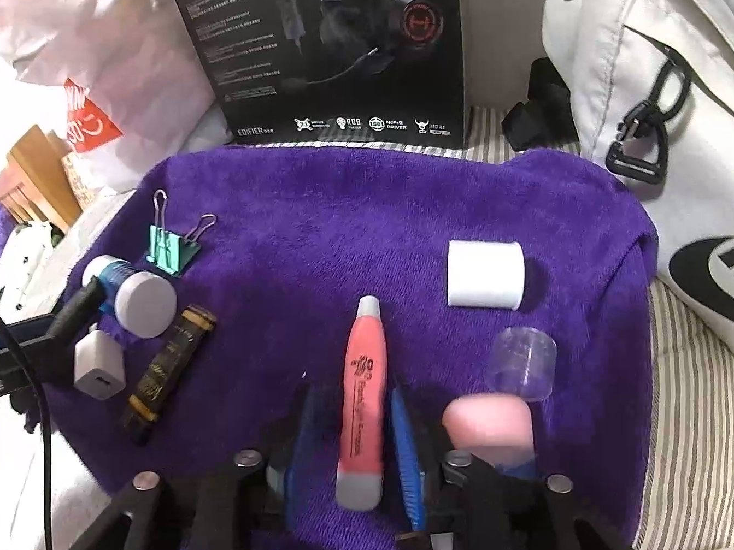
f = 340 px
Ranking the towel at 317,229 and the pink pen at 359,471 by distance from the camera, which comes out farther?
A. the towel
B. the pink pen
A
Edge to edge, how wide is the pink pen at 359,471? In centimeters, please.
1.4 cm
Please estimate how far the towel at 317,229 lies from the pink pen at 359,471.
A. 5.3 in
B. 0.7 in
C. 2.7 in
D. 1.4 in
A
